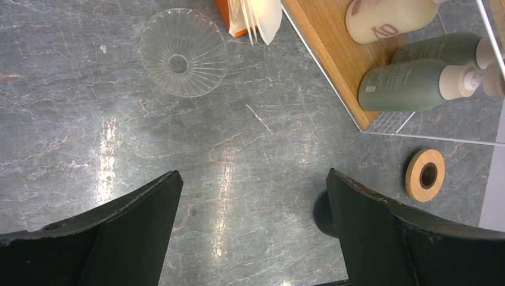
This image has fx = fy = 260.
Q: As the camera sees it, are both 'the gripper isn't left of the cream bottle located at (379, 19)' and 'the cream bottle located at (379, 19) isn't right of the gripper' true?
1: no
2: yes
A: 1
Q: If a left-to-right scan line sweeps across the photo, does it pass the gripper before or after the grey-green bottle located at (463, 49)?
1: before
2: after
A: 1
